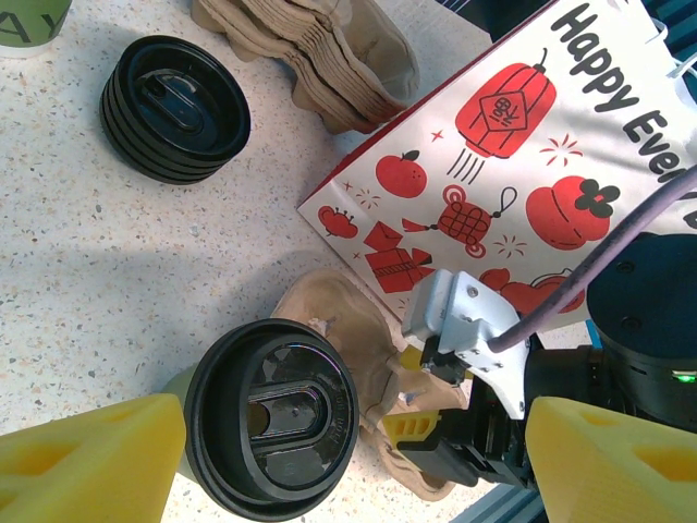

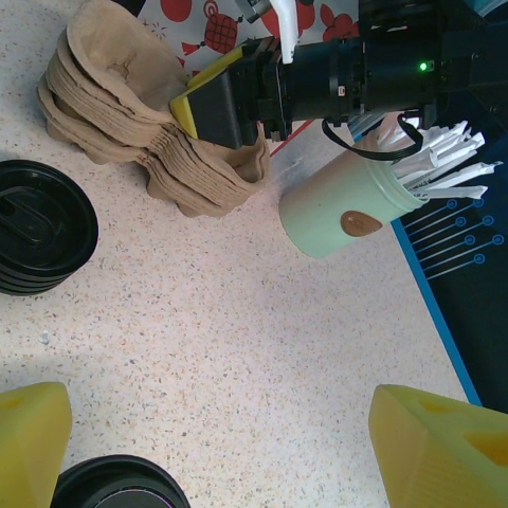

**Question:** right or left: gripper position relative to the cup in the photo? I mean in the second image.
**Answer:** left

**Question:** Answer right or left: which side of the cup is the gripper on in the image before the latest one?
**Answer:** right

